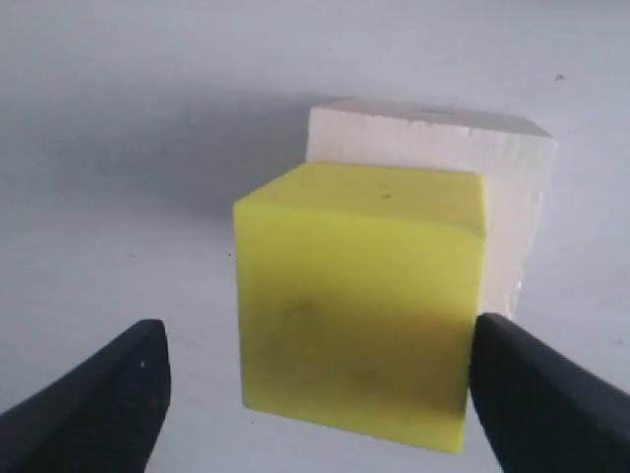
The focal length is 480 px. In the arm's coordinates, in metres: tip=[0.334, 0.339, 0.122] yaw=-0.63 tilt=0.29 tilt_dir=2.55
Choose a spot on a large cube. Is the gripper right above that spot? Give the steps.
Large cube: at (492, 186)
Where the gripper would land: (326, 338)
Error right in the image ≈ 0.040 m
Error up in the image ≈ 0.028 m
Image right, in the arm's axes = (cos(yaw), sin(yaw)) = (cos(-0.63), sin(-0.63)) = (0.808, -0.589)
Image up, in the arm's axes = (-sin(yaw), cos(yaw)) = (0.589, 0.808)
Move = error right × image right + error up × image up = 0.040 × (0.808, -0.589) + 0.028 × (0.589, 0.808) = (0.049, -0.001) m
Target = tip + move = (0.334, 0.339) + (0.049, -0.001) = (0.383, 0.338) m
Length of the move = √(0.049² + (-0.001)²) = 0.049 m
Lined up (within 0.02 m)? 0.049 ≥ 0.02, so no
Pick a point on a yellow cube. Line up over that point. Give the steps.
Yellow cube: at (360, 305)
Where the gripper would land: (326, 338)
Error right in the image ≈ 0.008 m
Error up in the image ≈ 0.011 m
Image right, in the arm's axes = (cos(yaw), sin(yaw)) = (cos(-0.63), sin(-0.63)) = (0.808, -0.589)
Image up, in the arm's axes = (-sin(yaw), cos(yaw)) = (0.589, 0.808)
Move = error right × image right + error up × image up = 0.008 × (0.808, -0.589) + 0.011 × (0.589, 0.808) = (0.013, 0.004) m
Target = tip + move = (0.334, 0.339) + (0.013, 0.004) = (0.347, 0.343) m
Length of the move = √(0.013² + 0.004²) = 0.014 m
Lined up before moving (within 0.02 m)? 0.014 < 0.02, so yes
